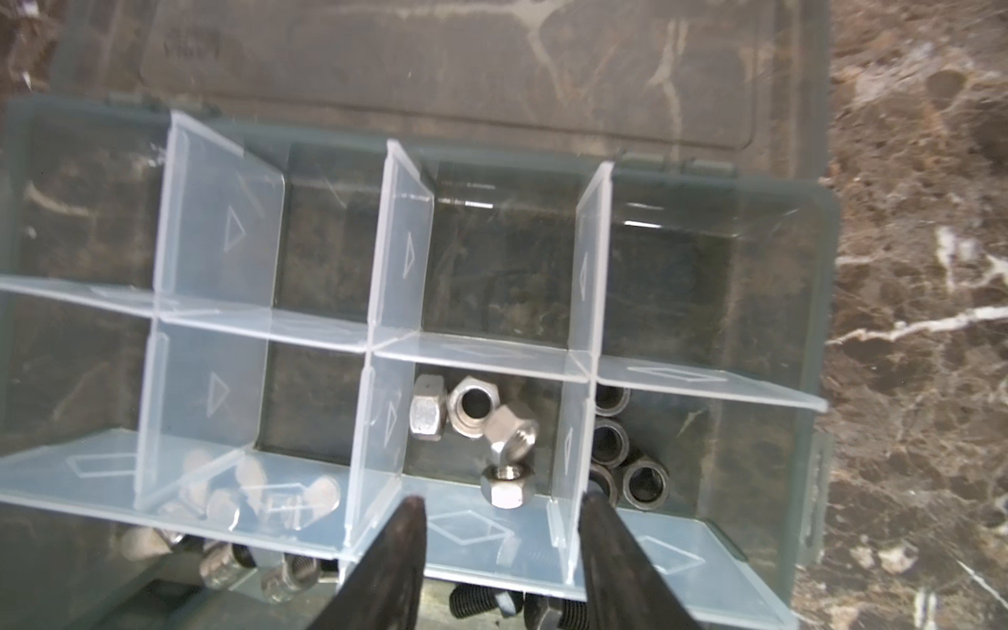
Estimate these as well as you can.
Prompt: How wide is the silver nut at pixel (509, 429), for grasping purposes? Roughly is fine.
Response: 2 cm.

Prompt: What's the camera's distance to the silver nut at pixel (509, 429)? Roughly is fine.
Response: 15 cm.

Prompt: How far from the camera would you say the lid is? Roughly is fine.
Response: 16 cm.

